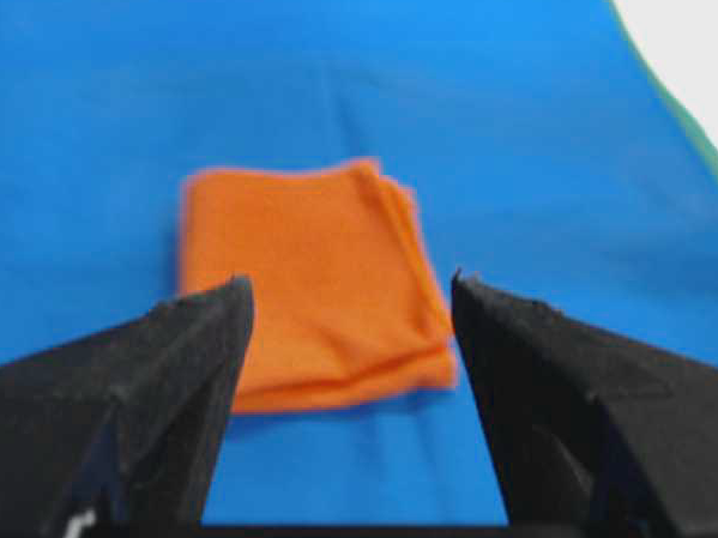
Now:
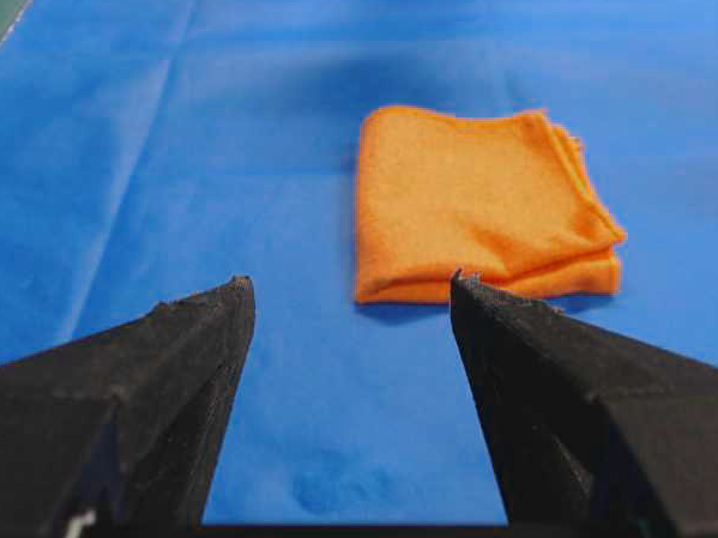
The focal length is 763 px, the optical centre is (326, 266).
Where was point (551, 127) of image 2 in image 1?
[383, 182]
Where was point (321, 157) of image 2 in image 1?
[145, 226]
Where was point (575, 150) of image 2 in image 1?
[408, 208]
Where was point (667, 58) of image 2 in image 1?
[498, 74]
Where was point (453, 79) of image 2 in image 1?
[282, 112]
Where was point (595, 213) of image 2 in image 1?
[429, 299]
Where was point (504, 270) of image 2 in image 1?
[341, 372]
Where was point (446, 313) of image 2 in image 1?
[287, 421]
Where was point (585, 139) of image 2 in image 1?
[419, 186]
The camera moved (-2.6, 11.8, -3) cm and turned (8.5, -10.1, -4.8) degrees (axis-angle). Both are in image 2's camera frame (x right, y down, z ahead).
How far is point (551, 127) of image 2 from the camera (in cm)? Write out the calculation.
In image 1: (383, 182)
Lens distortion: small
Without the rotation = (383, 182) rotated by (-8.5, 10.1, 4.8) degrees = (523, 306)
Parallax in y = 306 − 127 = 179 px
Pixels from centre = 306 − 266 = 40 px
Depth = (focal length × move down − pixels from centre × move ahead) / parallax = (763 × 11.8 − 40 × (-3)) / 179 = (9003.4 − (-120)) / 179 = 9123.4 / 179 = 51.0 cm
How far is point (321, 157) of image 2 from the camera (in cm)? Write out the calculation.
In image 1: (145, 226)
Lens distortion: small
Without the rotation = (145, 226) rotated by (-8.5, 10.1, 4.8) degrees = (282, 330)
Parallax in y = 330 − 157 = 173 px
Pixels from centre = 330 − 266 = 64 px
Depth = (focal length × move down − pixels from centre × move ahead) / parallax = (763 × 11.8 − 64 × (-3)) / 173 = (9003.4 − (-192)) / 173 = 9195.4 / 173 = 53.2 cm
